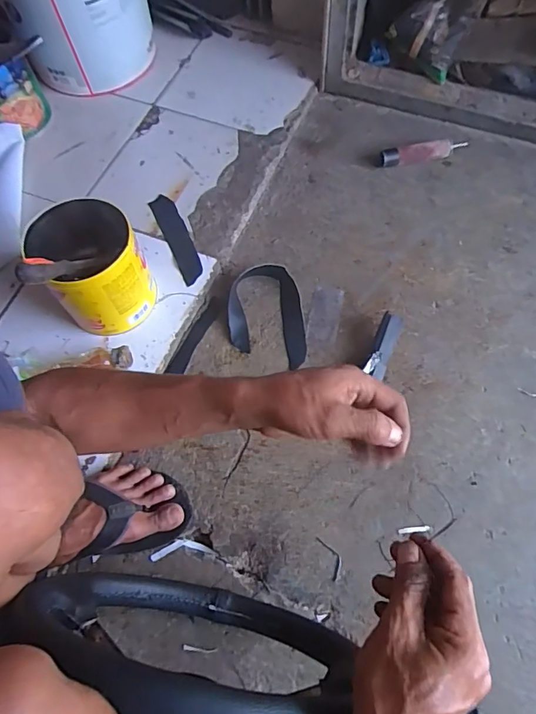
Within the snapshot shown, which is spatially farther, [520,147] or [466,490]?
[520,147]

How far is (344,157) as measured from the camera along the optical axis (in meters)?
0.909

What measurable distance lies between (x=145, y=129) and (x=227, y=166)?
19.4 centimetres

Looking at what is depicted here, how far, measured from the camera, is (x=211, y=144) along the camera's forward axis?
35.82 inches

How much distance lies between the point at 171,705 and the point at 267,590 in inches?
13.47

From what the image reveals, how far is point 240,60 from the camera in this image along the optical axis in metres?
0.997

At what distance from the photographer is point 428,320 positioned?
0.761 meters

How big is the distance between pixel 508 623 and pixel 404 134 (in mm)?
827

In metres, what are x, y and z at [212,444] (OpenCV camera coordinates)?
(-0.082, 0.129, 0.692)

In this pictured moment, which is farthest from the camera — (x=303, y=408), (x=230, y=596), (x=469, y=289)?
(x=469, y=289)

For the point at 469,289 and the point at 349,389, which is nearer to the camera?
the point at 349,389

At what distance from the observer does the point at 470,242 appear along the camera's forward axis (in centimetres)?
81.0

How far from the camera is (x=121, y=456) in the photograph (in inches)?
26.85

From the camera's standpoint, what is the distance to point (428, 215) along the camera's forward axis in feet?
2.739

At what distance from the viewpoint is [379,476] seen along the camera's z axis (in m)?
0.665

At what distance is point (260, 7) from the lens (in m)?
1.007

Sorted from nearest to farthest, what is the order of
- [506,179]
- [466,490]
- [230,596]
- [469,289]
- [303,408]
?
[303,408] → [230,596] → [466,490] → [469,289] → [506,179]

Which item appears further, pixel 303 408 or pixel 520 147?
pixel 520 147

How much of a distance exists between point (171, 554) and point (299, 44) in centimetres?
102.5

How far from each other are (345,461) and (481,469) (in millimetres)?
189

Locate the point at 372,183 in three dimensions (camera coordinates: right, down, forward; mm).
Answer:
(196, -327, 882)

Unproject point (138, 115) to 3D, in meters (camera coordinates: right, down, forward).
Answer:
(-0.256, -0.480, 0.930)

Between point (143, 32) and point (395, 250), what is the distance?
2.187 ft
